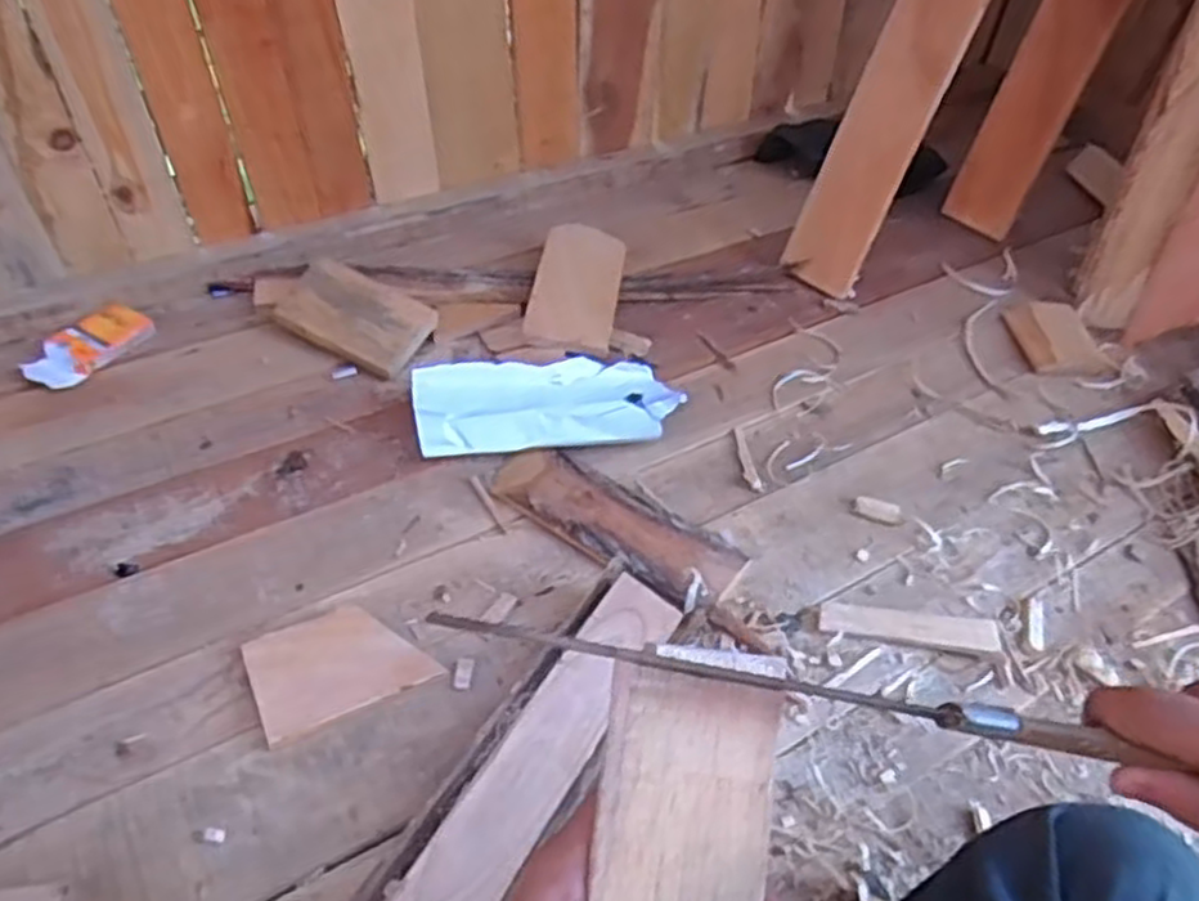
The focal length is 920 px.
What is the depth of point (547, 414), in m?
0.904
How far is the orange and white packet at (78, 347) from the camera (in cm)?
94.3
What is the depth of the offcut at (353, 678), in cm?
72.0
